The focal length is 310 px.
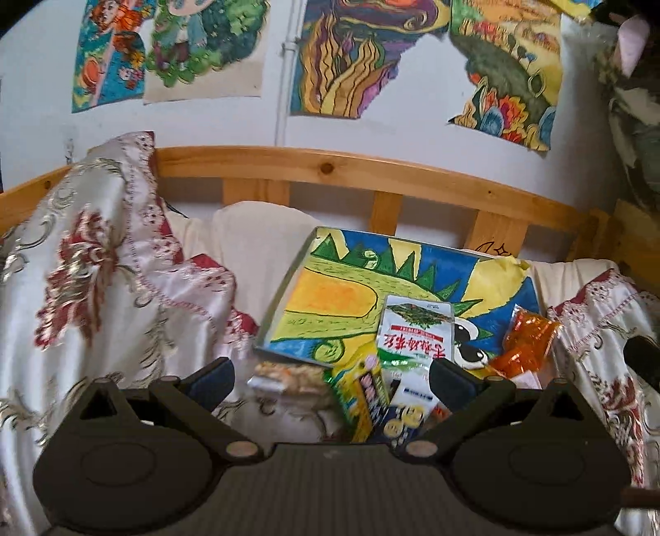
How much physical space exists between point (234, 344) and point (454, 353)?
0.858 ft

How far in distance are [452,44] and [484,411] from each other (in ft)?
1.95

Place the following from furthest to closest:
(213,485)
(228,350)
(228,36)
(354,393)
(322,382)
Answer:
(228,36)
(228,350)
(322,382)
(354,393)
(213,485)

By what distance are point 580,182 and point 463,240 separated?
34.5 cm

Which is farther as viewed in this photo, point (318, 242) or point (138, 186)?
point (318, 242)

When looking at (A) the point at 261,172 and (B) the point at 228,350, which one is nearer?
(B) the point at 228,350

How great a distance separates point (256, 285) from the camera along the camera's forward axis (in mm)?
390

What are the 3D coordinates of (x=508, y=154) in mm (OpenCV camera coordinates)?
(346, -258, 486)

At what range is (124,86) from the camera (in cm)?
42.2

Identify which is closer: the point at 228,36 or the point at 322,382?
the point at 322,382

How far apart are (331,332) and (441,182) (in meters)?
0.31

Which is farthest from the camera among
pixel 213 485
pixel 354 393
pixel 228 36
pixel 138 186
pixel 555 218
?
pixel 555 218

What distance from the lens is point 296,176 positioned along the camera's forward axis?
0.47 metres

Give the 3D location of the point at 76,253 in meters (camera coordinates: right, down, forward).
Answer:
(-0.253, -0.033, 0.222)

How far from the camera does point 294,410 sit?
10.86 inches

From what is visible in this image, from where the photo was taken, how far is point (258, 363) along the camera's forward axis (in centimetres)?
28.2

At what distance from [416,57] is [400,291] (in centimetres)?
41.3

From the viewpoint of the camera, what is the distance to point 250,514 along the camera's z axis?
4.0 centimetres

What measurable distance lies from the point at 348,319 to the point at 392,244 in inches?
6.23

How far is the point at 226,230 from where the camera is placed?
43.0 cm

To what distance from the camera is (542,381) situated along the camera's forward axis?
0.29 metres

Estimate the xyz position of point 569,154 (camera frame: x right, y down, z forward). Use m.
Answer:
(0.509, -0.282, 0.462)

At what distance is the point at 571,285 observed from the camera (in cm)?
40.5
